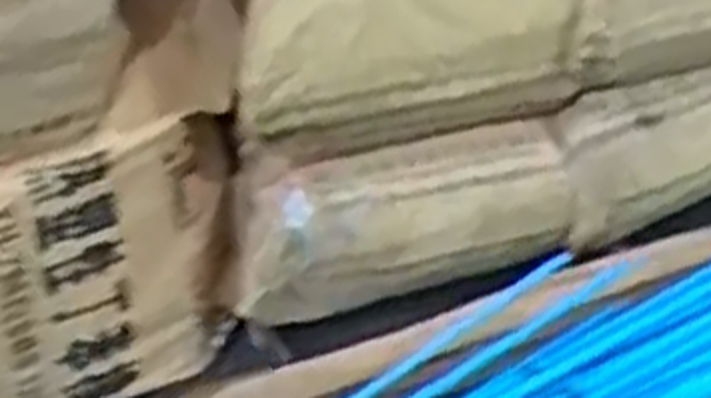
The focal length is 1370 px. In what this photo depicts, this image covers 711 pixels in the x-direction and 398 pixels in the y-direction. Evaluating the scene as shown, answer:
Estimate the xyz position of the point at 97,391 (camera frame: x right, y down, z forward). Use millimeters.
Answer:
(-302, 225, 1624)

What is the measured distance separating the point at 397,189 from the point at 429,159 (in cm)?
5.4

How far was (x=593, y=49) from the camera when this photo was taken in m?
1.615

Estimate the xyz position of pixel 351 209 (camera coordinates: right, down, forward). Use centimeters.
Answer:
(-0.5, 1.2, 163.7)

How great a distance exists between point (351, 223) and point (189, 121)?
0.243 metres

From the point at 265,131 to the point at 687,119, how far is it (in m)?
0.633

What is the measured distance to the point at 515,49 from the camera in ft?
5.160

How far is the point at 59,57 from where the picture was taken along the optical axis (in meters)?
1.385

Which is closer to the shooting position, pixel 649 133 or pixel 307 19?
pixel 307 19

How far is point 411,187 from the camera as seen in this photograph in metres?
1.670

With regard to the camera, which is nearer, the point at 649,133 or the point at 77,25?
the point at 77,25

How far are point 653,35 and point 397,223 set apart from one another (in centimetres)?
39.3

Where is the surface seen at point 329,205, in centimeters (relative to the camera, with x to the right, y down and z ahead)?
(-3.1, 0.7, 162.6)

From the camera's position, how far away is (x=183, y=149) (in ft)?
5.011

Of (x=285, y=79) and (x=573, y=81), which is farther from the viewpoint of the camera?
(x=573, y=81)

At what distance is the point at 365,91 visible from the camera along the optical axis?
1.538m

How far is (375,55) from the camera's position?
149.8cm

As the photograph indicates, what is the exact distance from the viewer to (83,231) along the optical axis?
150.9 cm

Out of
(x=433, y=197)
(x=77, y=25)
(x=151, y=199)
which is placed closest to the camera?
(x=77, y=25)

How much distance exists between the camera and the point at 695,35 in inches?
68.10

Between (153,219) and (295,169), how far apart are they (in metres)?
0.179

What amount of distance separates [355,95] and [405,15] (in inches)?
4.16

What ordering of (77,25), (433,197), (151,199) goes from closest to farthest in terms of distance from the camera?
(77,25)
(151,199)
(433,197)
